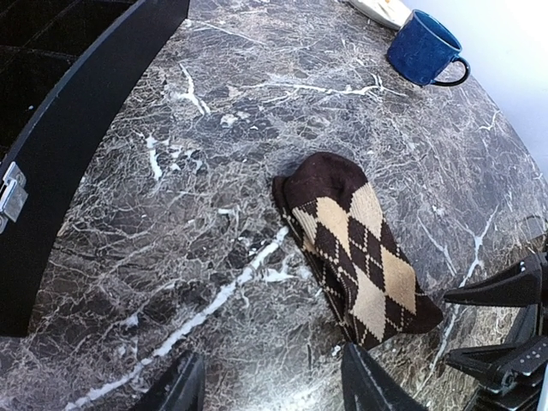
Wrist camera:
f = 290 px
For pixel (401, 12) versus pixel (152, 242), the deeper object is pixel (401, 12).
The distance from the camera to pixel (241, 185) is 0.213 meters.
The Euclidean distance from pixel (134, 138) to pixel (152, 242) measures 0.084 meters.
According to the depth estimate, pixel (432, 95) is 0.375 meters from the camera.
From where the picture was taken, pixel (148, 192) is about 0.190 meters away.
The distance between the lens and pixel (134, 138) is 0.203 meters.
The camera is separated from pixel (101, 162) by 0.188 meters.
